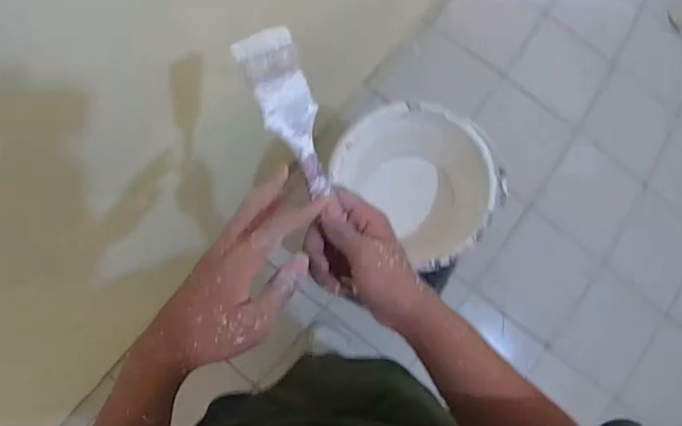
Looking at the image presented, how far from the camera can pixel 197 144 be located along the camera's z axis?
0.98 m

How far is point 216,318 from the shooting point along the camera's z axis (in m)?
0.37

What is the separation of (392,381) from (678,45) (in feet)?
5.64

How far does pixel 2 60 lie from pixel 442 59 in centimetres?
142.2

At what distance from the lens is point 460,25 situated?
1677mm

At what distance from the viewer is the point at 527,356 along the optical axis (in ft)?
4.83

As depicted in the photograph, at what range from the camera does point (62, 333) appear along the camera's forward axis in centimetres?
83.2

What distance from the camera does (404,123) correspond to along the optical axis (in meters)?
0.95

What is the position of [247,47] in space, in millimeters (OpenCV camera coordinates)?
(-86, -153, 468)

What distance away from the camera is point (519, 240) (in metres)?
1.55

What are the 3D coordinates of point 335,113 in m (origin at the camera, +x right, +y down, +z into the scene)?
(-0.015, -0.297, 1.568)

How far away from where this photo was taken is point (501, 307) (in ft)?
4.91

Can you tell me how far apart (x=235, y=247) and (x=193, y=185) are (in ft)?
2.38

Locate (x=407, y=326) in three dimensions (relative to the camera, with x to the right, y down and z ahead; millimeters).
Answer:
(59, 100, 452)

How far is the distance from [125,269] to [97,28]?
0.54 m

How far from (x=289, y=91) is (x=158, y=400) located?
0.29 m

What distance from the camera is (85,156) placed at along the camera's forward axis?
67.9 cm
